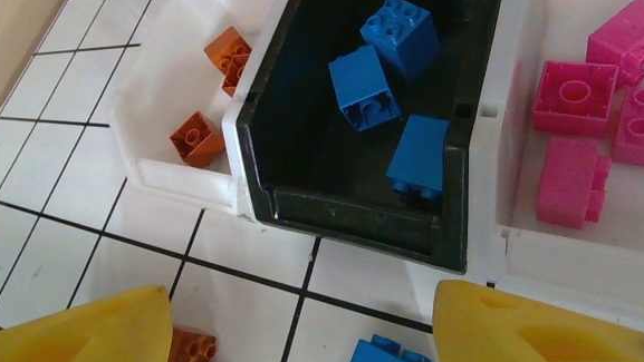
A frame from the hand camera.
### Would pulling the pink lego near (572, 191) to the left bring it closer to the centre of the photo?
Yes

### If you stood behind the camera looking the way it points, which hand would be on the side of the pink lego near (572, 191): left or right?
Right

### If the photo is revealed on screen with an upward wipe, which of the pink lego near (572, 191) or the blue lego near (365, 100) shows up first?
The pink lego

